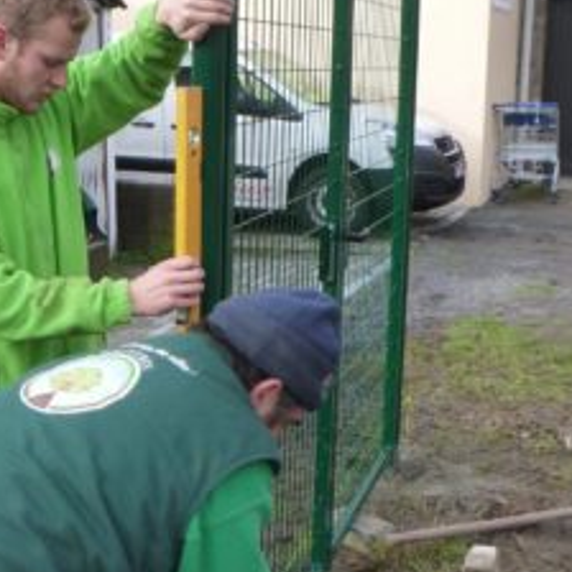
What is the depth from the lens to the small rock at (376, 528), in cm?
414.5
